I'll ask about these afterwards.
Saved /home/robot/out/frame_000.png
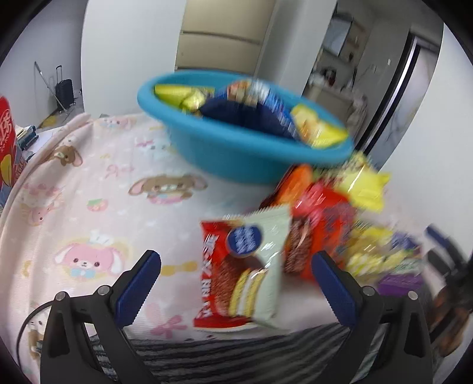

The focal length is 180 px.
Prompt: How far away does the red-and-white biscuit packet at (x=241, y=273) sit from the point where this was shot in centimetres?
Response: The camera is 11.7cm from the red-and-white biscuit packet at (x=241, y=273).

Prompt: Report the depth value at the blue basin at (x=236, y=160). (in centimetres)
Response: It's about 19.3cm away.

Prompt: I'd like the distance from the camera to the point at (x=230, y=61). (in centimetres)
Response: Close to 91.3cm.

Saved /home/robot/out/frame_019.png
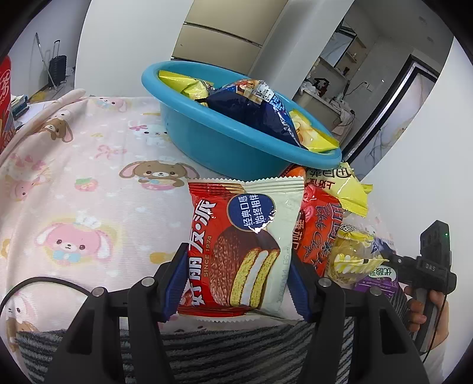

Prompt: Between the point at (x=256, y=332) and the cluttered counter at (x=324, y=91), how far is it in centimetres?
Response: Around 229.2cm.

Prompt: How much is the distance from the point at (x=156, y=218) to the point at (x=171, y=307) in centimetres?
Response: My estimate is 12.0cm.

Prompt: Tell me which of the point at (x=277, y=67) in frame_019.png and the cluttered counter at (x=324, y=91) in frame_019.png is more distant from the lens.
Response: Farther: the cluttered counter at (x=324, y=91) in frame_019.png

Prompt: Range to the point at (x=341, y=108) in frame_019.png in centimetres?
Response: Looks like 154.1cm.

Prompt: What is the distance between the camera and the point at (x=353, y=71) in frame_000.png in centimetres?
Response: It's roughly 145.7cm from the lens.

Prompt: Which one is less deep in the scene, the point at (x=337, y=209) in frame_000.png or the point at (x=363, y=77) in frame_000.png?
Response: The point at (x=337, y=209) in frame_000.png sits closer.

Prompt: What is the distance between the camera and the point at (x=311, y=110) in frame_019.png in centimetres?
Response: The depth is 144.5cm.

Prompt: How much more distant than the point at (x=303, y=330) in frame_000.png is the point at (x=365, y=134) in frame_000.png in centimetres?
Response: My estimate is 152.7cm.

